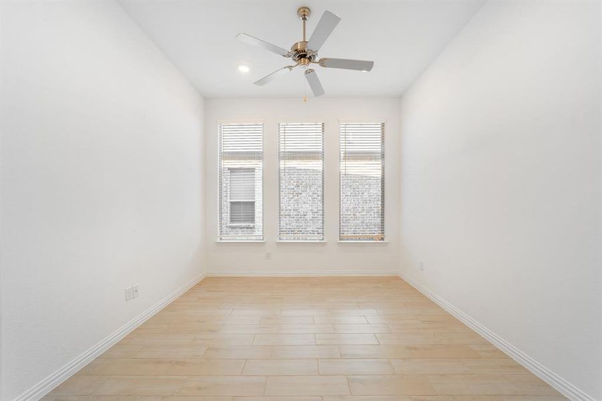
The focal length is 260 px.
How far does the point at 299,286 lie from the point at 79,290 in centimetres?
250

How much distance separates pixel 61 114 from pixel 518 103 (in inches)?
129

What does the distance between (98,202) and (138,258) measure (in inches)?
29.6

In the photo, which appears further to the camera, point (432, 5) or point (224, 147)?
point (224, 147)

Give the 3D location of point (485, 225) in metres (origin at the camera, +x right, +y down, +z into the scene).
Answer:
(1.64, 0.22, 2.29)

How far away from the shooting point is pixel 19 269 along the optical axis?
148cm

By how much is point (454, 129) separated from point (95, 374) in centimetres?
380

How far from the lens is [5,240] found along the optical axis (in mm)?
1414

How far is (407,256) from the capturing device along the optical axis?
394cm

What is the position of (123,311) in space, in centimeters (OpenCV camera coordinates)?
(-160, 100, 232)

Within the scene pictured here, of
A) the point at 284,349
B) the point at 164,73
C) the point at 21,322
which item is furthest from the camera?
the point at 164,73

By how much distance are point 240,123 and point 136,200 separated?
7.40 feet

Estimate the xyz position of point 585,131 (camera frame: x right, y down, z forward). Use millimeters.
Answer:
(1650, -401, 1488)

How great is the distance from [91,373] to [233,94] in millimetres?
3746

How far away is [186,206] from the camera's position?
11.8ft

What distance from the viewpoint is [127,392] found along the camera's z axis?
1627 millimetres

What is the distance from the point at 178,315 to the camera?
2.76 meters

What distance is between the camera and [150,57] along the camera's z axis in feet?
9.07

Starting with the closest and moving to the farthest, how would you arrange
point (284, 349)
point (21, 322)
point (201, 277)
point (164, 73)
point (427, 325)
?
1. point (21, 322)
2. point (284, 349)
3. point (427, 325)
4. point (164, 73)
5. point (201, 277)

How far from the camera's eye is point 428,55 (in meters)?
3.09

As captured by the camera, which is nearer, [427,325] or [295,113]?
[427,325]

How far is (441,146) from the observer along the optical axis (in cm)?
302

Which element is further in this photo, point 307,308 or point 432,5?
point 307,308
